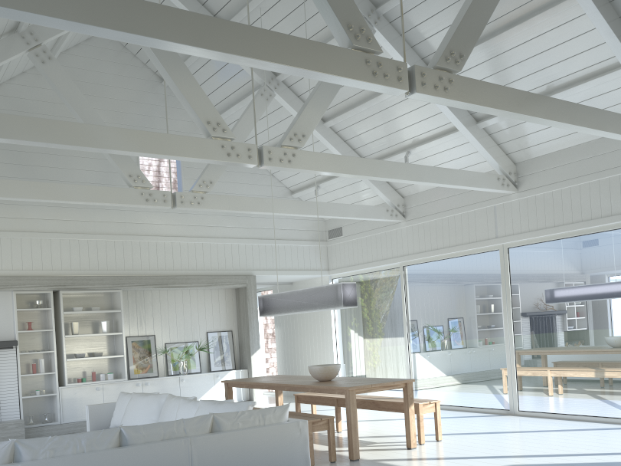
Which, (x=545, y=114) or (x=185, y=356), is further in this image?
(x=185, y=356)

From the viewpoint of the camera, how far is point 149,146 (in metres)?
6.47

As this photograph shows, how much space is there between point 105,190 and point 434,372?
5.61 meters

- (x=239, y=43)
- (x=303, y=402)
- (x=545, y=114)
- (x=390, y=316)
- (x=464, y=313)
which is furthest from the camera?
(x=390, y=316)

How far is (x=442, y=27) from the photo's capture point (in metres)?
8.13

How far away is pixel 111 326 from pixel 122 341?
0.46m

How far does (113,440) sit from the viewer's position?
4881 millimetres

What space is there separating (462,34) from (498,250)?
4.60m

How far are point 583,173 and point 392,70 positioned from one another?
4.39m

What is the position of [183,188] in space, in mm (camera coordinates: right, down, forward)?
(-2129, -731, 11636)

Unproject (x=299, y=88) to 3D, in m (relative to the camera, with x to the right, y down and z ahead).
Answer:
(-0.15, -2.08, 10.26)

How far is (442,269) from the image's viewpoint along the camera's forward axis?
10.5 metres

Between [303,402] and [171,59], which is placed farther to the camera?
[303,402]

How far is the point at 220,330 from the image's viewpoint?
471 inches

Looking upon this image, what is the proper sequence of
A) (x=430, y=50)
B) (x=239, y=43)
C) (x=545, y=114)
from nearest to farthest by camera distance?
1. (x=239, y=43)
2. (x=545, y=114)
3. (x=430, y=50)

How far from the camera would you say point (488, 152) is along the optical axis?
358 inches

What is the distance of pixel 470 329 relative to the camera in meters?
9.94

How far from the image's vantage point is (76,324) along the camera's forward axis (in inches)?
412

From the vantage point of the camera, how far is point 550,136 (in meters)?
8.67

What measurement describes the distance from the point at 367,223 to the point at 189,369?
13.2 feet

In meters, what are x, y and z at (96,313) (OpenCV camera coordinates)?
(-3.45, 1.30, 10.91)

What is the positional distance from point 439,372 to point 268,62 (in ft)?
23.4

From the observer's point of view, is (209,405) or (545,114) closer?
(545,114)
